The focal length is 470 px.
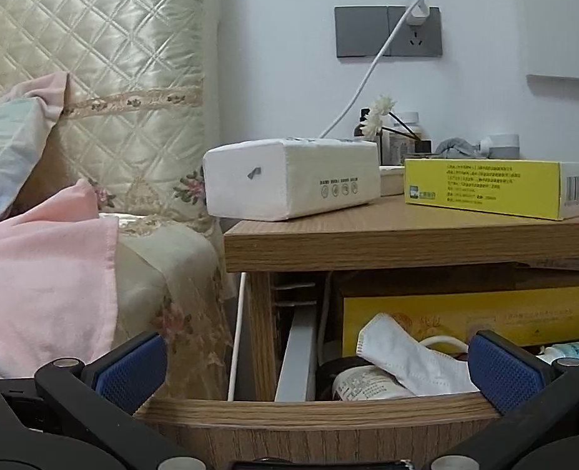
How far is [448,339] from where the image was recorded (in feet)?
1.039

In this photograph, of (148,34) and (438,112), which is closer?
(148,34)

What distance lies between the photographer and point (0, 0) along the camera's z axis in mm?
592

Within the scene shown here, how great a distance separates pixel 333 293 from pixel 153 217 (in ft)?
1.014

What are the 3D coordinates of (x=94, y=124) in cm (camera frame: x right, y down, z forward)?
(-27.5, -15.2, 60.0)

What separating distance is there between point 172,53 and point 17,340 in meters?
0.484

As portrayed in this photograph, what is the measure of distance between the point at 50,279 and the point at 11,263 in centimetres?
3.5

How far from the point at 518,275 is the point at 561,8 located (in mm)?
566

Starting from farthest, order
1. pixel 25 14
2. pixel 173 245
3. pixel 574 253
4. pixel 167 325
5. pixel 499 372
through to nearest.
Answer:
1. pixel 25 14
2. pixel 173 245
3. pixel 167 325
4. pixel 574 253
5. pixel 499 372

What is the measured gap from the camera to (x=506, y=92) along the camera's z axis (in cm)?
67.8

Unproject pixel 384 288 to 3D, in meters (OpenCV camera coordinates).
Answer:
(0.069, 0.039, 0.333)

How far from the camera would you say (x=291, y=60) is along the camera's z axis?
70.4cm

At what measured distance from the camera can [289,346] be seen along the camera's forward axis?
29.8 centimetres

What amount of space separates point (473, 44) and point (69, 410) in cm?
76.5

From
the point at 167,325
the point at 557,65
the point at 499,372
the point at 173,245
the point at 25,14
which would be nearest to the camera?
the point at 499,372

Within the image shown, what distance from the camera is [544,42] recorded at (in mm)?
639

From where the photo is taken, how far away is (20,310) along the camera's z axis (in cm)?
25.0

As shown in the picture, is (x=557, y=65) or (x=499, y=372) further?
(x=557, y=65)

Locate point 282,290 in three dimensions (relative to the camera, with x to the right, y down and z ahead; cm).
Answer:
(-0.6, 4.2, 35.5)

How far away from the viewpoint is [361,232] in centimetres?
28.4

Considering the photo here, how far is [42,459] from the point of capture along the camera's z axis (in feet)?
0.190

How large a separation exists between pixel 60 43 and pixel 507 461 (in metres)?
0.723

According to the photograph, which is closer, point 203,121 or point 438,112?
point 203,121
